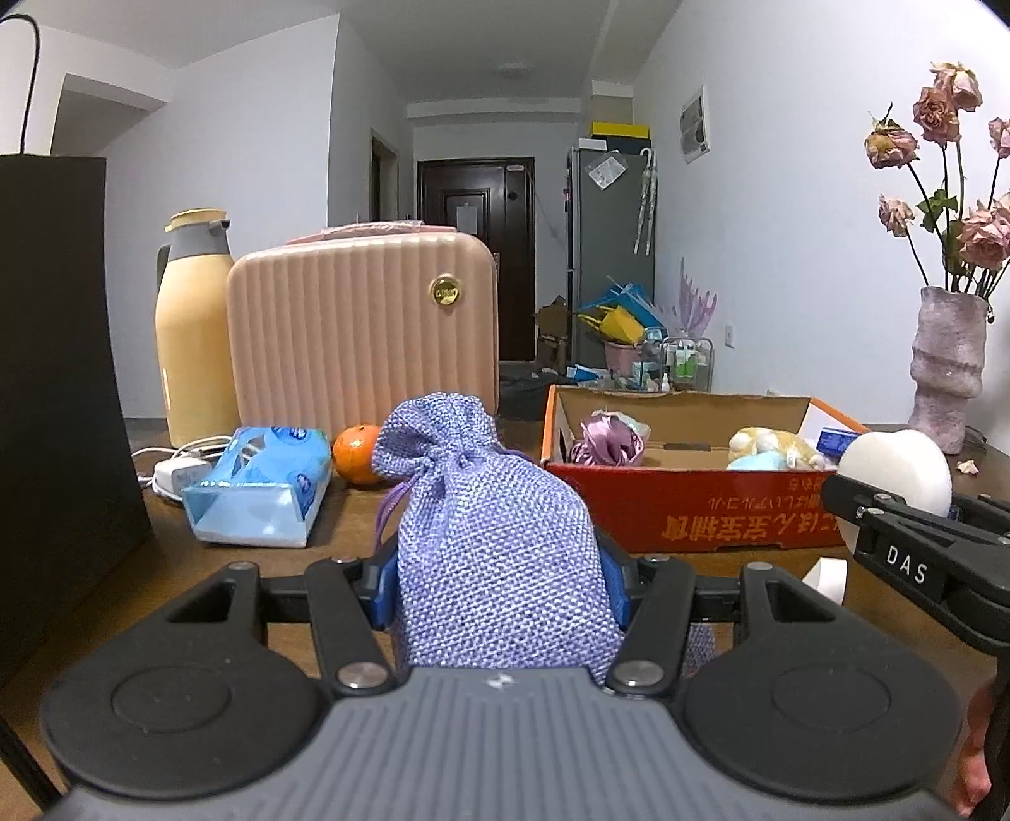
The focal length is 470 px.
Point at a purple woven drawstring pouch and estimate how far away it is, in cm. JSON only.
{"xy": [503, 585], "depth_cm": 10.4}
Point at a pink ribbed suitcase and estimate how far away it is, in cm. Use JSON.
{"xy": [345, 326], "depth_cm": 46.3}
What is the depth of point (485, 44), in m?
2.652
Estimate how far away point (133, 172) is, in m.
2.234
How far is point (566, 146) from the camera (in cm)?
414.8
